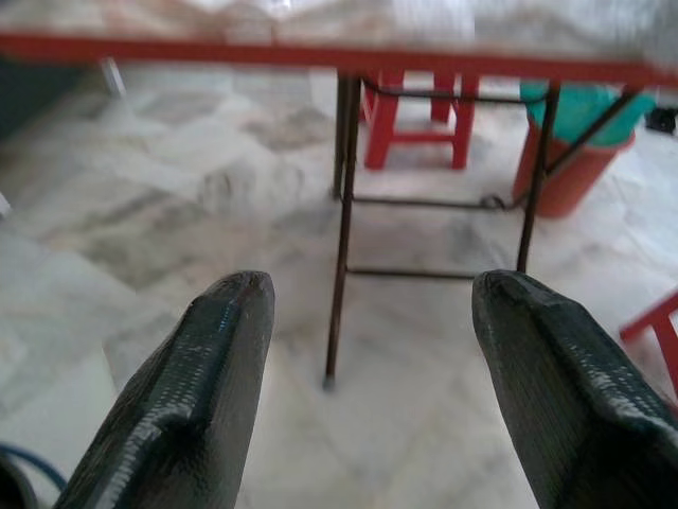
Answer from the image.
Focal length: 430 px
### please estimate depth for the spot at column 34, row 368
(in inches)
Maybe 34.2 inches.

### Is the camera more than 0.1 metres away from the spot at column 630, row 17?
Yes.

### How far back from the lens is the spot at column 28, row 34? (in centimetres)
The camera is 26.1 centimetres from the spot at column 28, row 34.

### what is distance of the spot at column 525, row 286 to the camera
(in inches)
Approximately 3.3 inches.

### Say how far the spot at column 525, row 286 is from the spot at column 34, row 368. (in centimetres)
Looks like 105.0 centimetres.

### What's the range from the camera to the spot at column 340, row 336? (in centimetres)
I'd estimate 95.2 centimetres.

